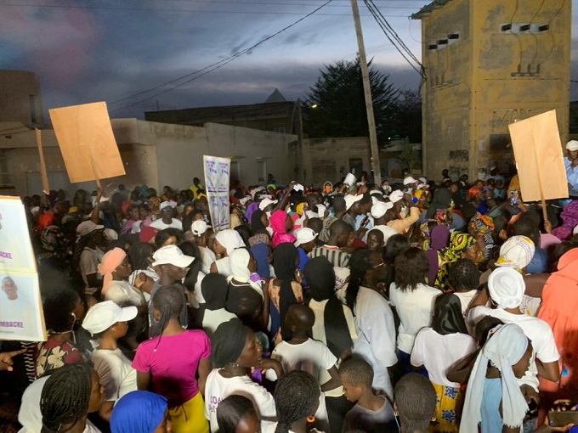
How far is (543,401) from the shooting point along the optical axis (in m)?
3.28

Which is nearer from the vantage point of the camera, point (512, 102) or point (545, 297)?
point (545, 297)

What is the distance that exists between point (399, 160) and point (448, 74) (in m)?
10.3

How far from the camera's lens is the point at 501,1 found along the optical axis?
19281 mm

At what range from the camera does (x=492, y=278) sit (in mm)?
3018

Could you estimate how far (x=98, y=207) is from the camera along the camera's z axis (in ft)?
22.8

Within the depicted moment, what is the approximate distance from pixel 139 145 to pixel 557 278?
1610 centimetres

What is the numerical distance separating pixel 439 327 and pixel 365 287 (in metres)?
0.73

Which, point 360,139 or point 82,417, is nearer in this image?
point 82,417

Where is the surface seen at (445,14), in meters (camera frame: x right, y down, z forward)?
(7.14, -9.23, 21.06)

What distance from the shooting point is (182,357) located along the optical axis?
304cm

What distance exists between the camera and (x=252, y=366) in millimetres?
2887

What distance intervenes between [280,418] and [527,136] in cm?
456

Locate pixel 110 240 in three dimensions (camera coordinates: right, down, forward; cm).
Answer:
(-261, 35, 674)

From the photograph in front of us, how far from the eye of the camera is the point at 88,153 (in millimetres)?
6473

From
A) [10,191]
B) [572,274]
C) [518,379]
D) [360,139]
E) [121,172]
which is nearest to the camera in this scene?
[518,379]

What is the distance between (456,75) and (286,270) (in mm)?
19034

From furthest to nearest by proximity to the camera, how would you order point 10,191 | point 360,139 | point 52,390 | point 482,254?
point 360,139
point 10,191
point 482,254
point 52,390

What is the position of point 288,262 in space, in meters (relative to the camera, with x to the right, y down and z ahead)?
(0.00, 0.46, 4.61)

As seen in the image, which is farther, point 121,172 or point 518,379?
point 121,172

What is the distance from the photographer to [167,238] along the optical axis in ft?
17.5

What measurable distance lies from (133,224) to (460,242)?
540 cm

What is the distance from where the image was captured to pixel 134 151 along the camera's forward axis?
1730 cm
